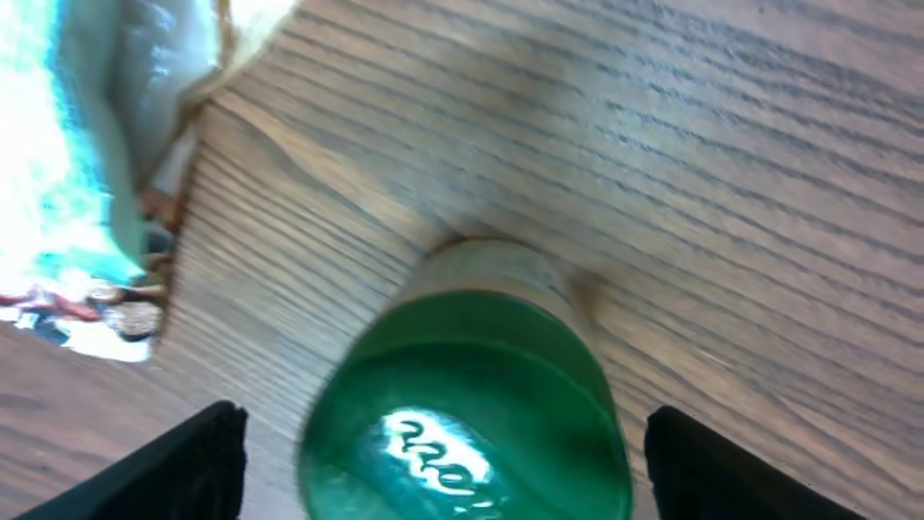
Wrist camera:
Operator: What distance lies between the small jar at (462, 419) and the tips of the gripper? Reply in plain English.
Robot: From the end effector fingertips to the small jar at (462, 419) it is 17 mm.
